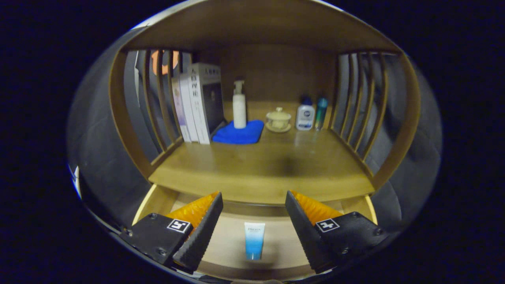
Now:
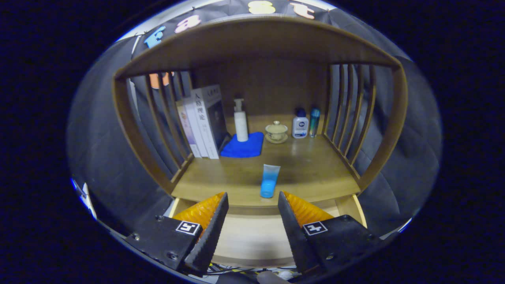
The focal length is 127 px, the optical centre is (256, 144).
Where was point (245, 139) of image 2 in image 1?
[243, 125]
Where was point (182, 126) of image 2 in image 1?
[175, 104]
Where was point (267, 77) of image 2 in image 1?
[272, 62]
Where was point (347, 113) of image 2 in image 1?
[358, 102]
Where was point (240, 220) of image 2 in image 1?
[226, 219]
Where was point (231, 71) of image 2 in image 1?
[235, 54]
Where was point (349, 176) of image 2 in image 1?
[362, 174]
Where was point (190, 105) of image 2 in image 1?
[185, 81]
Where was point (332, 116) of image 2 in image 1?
[340, 109]
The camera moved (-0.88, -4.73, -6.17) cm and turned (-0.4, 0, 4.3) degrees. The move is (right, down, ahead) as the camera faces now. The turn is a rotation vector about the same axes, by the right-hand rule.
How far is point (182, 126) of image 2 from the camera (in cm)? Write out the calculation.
Match in image 1: (175, 104)
Lens distortion: too large to triangulate
Depth ≈ 36.1 cm
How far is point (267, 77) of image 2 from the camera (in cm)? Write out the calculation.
Match in image 1: (272, 62)
Lens distortion: too large to triangulate
Depth ≈ 39.9 cm
